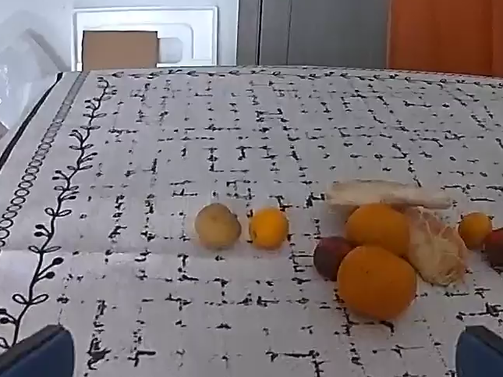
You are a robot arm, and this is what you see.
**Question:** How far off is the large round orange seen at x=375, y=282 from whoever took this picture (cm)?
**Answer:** 29.3cm

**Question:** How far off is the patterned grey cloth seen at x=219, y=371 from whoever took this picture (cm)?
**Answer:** 26.4cm

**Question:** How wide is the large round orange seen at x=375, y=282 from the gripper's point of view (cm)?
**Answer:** 4.3cm

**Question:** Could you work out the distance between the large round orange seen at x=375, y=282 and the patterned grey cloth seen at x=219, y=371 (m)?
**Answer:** 0.091m

